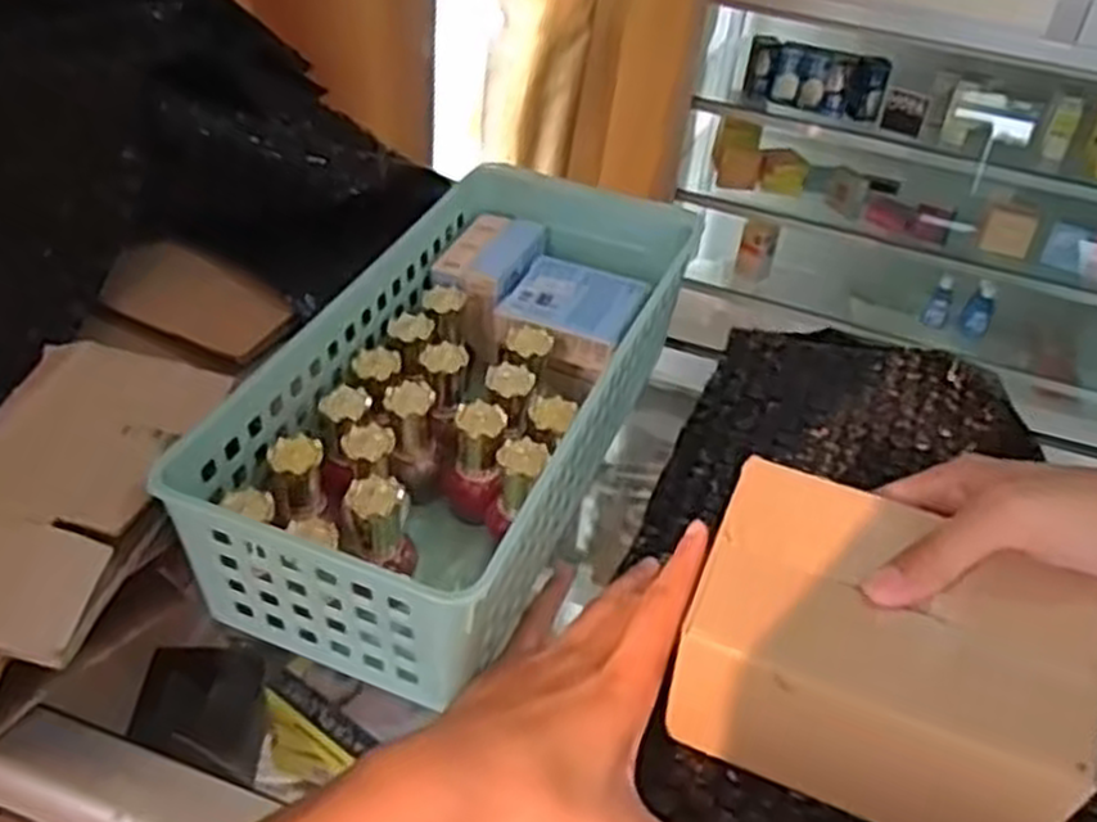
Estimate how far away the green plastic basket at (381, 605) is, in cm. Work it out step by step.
Edges: (541, 175), (284, 648)
Real span ≈ 25.6 cm
Apparent span = √((541 - 284)² + (648 - 175)²) = 538 px
Focal length ≈ 990 px
Distance from the camera = focal length × real span / apparent span = 990 × 25.6 / 538 = 47.1 cm
